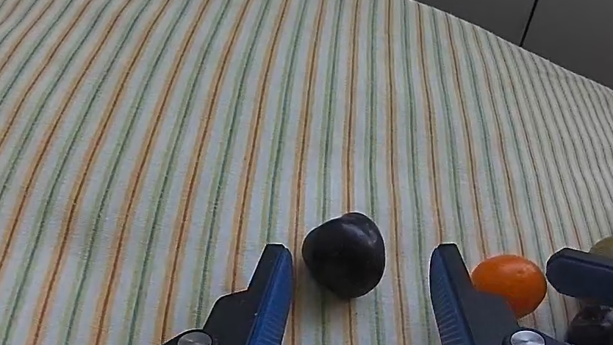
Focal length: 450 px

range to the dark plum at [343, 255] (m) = 0.13
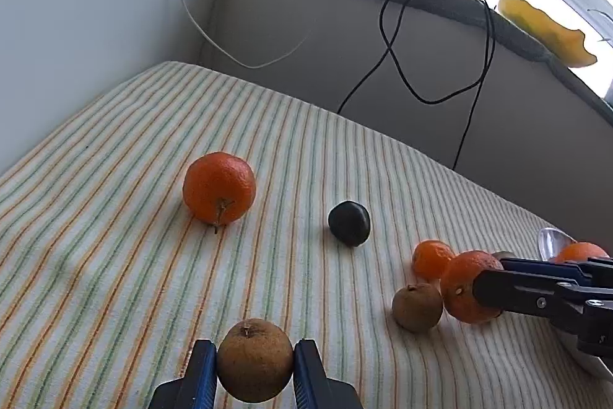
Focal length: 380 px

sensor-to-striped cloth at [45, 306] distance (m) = 0.13
